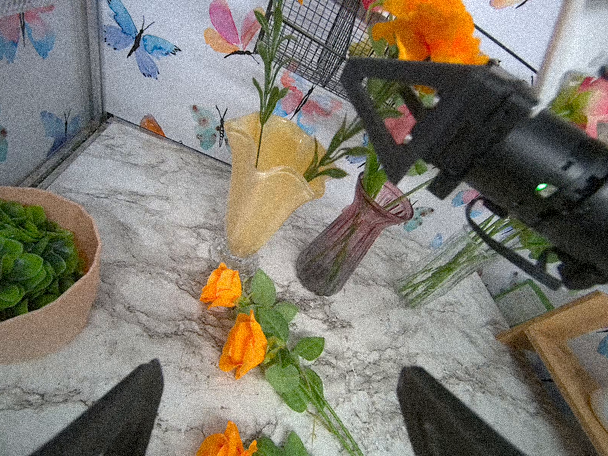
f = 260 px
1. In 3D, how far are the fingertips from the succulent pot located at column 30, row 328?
Looks like 24.2 centimetres.
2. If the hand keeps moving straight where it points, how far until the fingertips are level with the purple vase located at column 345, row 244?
30.0 centimetres from the fingertips.
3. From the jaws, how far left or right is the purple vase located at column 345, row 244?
About 10.7 centimetres right.
